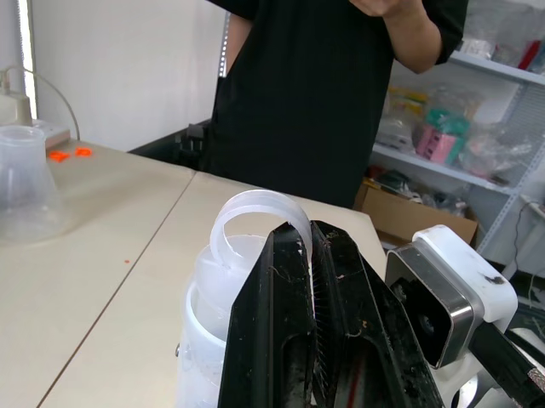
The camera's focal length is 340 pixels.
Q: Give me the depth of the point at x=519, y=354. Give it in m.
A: About 0.112 metres
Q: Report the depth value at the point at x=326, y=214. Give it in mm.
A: About 730 millimetres
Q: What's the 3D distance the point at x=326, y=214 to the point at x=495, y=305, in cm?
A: About 61.6 centimetres
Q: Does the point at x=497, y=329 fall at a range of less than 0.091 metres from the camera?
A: No
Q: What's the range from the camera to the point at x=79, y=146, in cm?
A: About 67.3 centimetres
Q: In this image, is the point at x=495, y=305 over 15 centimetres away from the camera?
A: No
